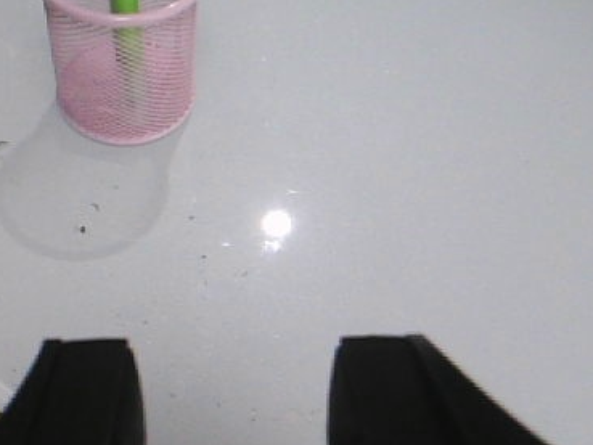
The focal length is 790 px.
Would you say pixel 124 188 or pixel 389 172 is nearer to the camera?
pixel 124 188

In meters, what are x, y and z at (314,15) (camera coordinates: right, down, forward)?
(0.012, -0.137, 0.522)

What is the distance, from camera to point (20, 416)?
9.4 cm

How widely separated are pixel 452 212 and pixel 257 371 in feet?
0.480

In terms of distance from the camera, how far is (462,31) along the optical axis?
1.745 ft

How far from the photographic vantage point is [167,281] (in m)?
0.400

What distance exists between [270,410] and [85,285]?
4.34 inches

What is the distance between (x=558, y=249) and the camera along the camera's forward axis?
0.446 meters

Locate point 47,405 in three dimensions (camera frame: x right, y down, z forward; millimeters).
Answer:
(-30, 22, 96)

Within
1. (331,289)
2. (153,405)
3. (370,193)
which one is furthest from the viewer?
(370,193)

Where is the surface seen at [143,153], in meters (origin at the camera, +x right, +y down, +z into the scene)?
(-0.086, -0.039, 0.441)

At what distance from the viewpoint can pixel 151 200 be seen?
0.425 m

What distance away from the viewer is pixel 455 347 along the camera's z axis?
40.3 cm

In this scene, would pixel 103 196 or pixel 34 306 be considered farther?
pixel 103 196

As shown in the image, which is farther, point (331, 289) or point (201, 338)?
point (331, 289)

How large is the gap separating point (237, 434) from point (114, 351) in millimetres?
268

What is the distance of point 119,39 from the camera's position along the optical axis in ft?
1.215

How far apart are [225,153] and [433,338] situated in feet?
0.494

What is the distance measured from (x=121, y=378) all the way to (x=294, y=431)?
0.910ft

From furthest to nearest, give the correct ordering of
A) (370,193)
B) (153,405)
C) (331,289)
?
(370,193)
(331,289)
(153,405)

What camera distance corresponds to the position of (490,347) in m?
0.407

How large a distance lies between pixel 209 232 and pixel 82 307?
78 mm

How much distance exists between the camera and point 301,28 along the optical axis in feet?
1.686
